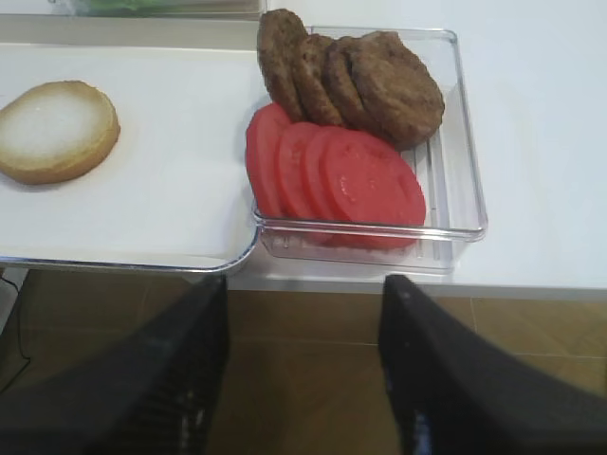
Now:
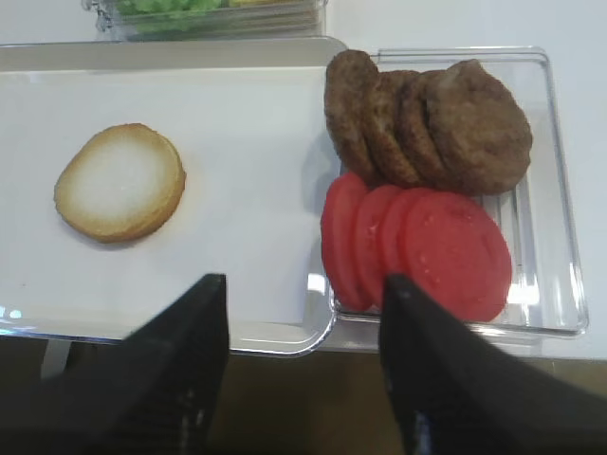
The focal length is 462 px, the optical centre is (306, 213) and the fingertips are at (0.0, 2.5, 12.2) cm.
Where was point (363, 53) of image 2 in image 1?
[296, 16]
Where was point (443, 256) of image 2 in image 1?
[361, 183]
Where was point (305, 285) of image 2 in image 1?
[231, 223]
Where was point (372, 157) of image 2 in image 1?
[300, 101]
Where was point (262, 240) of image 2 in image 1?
[191, 184]
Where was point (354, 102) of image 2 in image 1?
[285, 49]
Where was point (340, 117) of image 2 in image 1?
[271, 52]
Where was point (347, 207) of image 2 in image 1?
[272, 131]
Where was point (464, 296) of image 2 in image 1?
[380, 221]
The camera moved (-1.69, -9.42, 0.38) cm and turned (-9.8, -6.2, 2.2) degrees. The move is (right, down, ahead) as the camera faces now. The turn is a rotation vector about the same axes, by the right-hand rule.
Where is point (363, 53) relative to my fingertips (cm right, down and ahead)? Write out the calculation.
In image 1: (296, 16)
Lens distortion: small
Without the rotation = (296, 16) rotated by (9.8, 6.2, -2.2) degrees = (338, -87)
Disparity in y = -87 − 53 = -140 px
Pixels from centre = -87 − 213 = -300 px
Depth = (focal length × move down − pixels from centre × move ahead) ÷ disparity = (462 × (-9.42) − (-300) × 0.38) ÷ (-140) = (-4352.04 − (-114)) ÷ (-140) = -4238.04 ÷ (-140) = 30.3 cm
Right of the camera = (x − centre x) × depth ÷ focal length = (363 − 306) × 30.3 ÷ 462 = 3.7 cm
Down from the camera = (y − centre y) × depth ÷ focal length = (53 − 213) × 30.3 ÷ 462 = -10.5 cm
Offset = (right, down, depth) − fingertips = (3.7, -10.5, 30.3) − (0.0, 2.5, 12.2) = (3.7, -13.0, 18.1) cm
Between the fingers? no
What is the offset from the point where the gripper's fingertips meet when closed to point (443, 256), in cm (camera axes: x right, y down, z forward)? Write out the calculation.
In image 1: (361, 183)
Lens distortion: small
Without the rotation = (361, 183) rotated by (9.8, 6.2, -2.2) degrees = (412, 97)
Disparity in y = 97 − 256 = -159 px
Pixels from centre = 97 − 213 = -116 px
Depth = (focal length × move down − pixels from centre × move ahead) ÷ disparity = (462 × (-9.42) − (-116) × 0.38) ÷ (-159) = (-4352.04 − (-44.08)) ÷ (-159) = -4307.96 ÷ (-159) = 27.1 cm
Right of the camera = (x − centre x) × depth ÷ focal length = (443 − 306) × 27.1 ÷ 462 = 8.0 cm
Down from the camera = (y − centre y) × depth ÷ focal length = (256 − 213) × 27.1 ÷ 462 = 2.5 cm
Offset = (right, down, depth) − fingertips = (8.0, 2.5, 27.1) − (0.0, 2.5, 12.2) = (8.0, 0.0, 14.9) cm
Between the fingers? no
